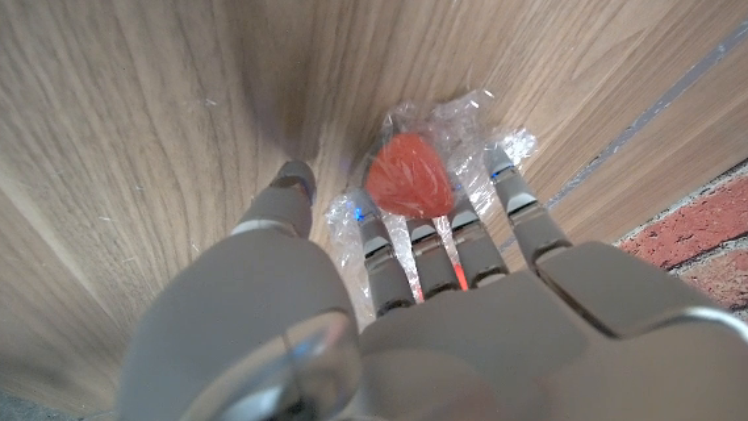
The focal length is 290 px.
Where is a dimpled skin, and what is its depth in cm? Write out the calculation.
Pixel: (406, 184)
Endpoints: (385, 210), (438, 157)
Size in the image = √((438 − 385)² + (210 − 157)²) = 75 px
Physical size ≈ 3.4 cm
Depth = focal length × physical size ÷ size in the image = 290 × 3.4 ÷ 75 = 13.1 cm
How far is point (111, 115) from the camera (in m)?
0.113
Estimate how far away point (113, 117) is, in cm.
11.4
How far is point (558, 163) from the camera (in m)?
0.236
